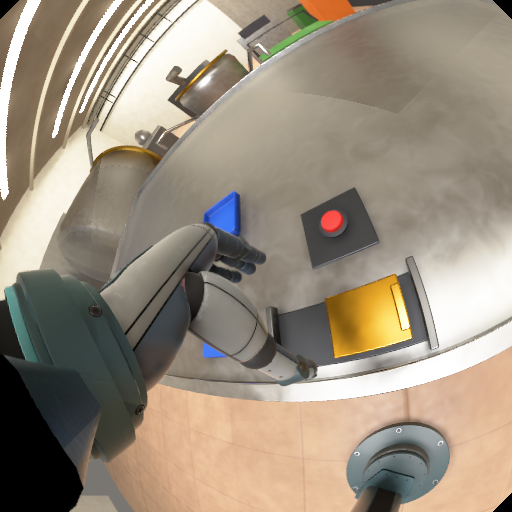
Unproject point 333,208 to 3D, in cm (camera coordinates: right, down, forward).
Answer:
(11.5, -7.1, 29.3)

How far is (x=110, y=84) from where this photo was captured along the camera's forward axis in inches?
210.42

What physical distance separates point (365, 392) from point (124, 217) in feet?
7.03

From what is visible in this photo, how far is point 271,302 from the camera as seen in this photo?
31.4 centimetres

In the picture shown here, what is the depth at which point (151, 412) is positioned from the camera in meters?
1.92

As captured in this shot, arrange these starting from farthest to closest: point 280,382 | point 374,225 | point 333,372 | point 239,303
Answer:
point 374,225 > point 333,372 > point 280,382 > point 239,303

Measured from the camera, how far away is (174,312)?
0.215 ft

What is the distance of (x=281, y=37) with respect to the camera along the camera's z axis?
102.75 inches

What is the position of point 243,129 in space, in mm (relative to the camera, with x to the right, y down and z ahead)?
(-43, -436, 634)

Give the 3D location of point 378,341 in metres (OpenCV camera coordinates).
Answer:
(0.111, 0.078, 0.158)

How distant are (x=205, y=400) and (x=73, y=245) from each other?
2.01 m

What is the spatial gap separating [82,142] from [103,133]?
4.753 ft

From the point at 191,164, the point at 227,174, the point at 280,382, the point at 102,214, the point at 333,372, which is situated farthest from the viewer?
the point at 102,214

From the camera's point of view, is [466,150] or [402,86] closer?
[466,150]

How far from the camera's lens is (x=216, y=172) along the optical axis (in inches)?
24.66

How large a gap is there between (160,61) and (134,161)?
7.69 metres

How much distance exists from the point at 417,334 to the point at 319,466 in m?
1.26

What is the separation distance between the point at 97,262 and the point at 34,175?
286.88 inches

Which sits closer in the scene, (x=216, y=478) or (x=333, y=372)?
(x=333, y=372)

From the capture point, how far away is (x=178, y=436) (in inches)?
58.30

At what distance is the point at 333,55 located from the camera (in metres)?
0.47

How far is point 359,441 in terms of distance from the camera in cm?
68.1

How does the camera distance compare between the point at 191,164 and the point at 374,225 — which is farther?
the point at 191,164
